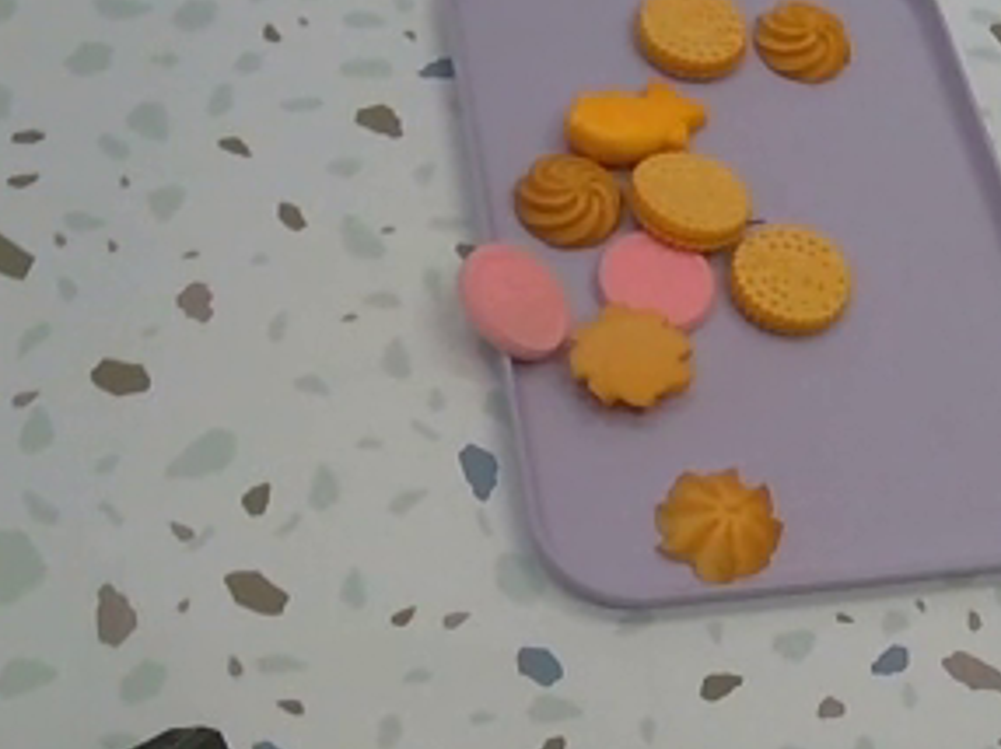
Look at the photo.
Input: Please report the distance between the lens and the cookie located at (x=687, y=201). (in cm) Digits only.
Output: 51.5
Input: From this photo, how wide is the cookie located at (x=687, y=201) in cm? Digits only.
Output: 4.6
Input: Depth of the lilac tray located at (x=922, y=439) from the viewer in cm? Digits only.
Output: 51.1
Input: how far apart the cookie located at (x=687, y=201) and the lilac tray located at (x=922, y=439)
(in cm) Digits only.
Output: 12.6
